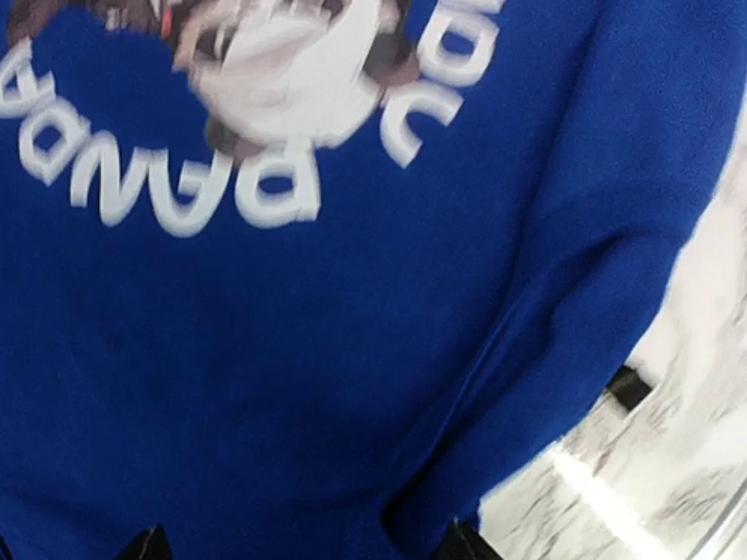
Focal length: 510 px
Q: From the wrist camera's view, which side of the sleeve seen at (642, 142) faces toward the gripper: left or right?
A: left
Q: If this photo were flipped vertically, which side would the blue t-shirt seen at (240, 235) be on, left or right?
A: left
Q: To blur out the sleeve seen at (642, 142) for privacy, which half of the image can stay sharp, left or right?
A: left
